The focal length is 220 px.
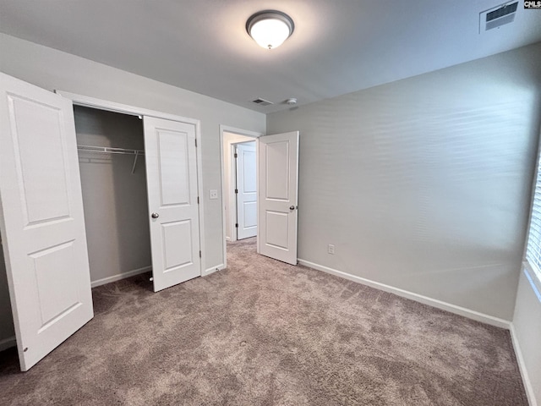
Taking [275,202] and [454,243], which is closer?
[454,243]

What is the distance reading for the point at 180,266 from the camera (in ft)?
9.36

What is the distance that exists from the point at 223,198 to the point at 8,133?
2094mm

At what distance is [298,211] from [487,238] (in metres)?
2.11

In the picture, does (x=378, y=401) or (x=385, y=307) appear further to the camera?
(x=385, y=307)

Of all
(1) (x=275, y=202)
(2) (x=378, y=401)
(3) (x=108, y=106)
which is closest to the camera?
(2) (x=378, y=401)

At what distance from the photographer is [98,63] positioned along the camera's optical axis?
2113 millimetres

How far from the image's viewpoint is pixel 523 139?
1.88 m

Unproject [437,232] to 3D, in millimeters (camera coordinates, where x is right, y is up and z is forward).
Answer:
(1745, -305, 2326)

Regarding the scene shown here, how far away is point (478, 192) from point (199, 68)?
292cm

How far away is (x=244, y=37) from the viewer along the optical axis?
1.69m

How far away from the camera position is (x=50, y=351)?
1.73 m

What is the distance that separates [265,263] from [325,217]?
1.20m

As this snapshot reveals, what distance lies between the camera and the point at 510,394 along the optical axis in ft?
4.67

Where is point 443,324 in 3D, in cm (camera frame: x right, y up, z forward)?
(164, -115, 211)

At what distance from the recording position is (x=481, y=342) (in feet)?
6.11

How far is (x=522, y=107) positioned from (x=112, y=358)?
3.86m

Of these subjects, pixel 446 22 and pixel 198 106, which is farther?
pixel 198 106

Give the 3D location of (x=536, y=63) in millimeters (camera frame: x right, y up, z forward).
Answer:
(2141, 1127, 1792)

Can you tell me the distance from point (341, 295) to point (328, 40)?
254 cm

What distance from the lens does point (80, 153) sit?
2654 mm

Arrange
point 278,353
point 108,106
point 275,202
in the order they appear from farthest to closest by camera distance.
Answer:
1. point 275,202
2. point 108,106
3. point 278,353

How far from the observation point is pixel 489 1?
4.39ft
